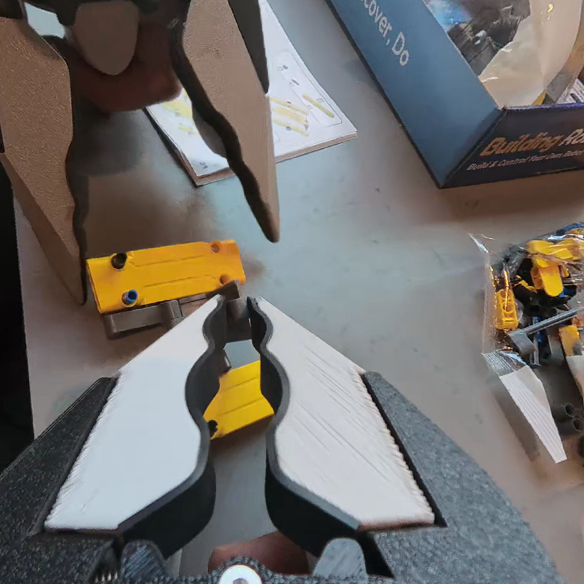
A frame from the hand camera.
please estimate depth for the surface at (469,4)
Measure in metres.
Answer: 0.37 m.
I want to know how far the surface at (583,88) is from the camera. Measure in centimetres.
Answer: 41 cm.
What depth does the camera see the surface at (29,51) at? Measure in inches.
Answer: 5 in.
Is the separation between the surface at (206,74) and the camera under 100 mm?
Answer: No.
